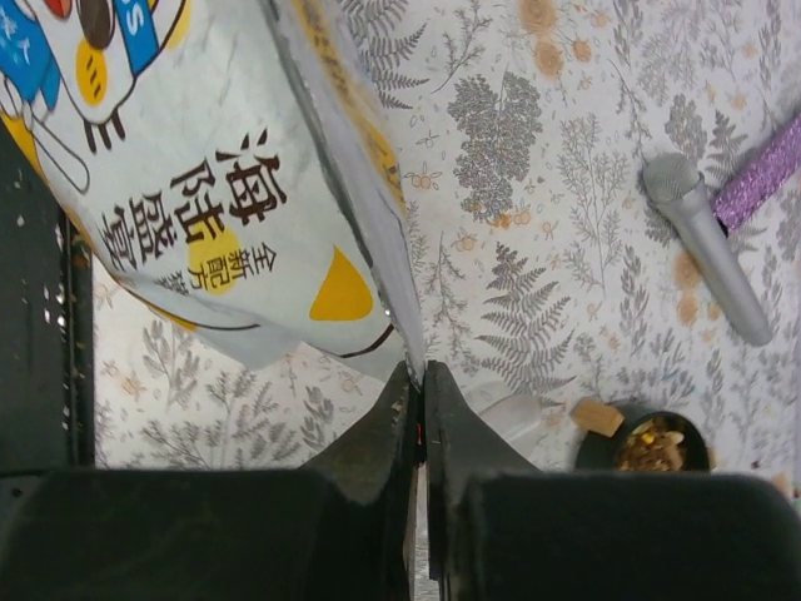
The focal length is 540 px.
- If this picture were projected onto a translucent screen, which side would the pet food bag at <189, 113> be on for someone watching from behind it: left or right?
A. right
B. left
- A
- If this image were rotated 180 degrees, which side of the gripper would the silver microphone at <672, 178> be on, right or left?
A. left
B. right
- A
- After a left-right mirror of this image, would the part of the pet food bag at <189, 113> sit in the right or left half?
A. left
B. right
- B
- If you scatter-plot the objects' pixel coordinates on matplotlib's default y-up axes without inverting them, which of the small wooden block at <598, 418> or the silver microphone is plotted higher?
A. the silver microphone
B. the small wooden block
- B
